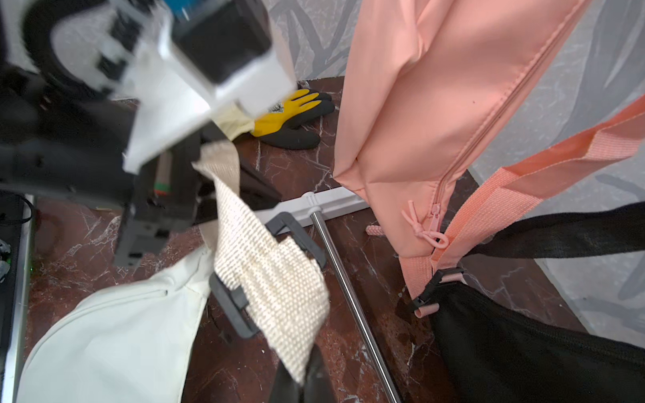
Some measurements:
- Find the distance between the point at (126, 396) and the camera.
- 9.8in
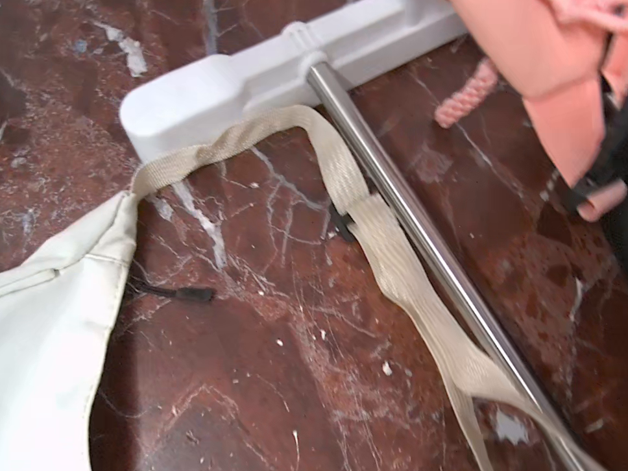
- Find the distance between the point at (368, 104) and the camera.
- 12.5in
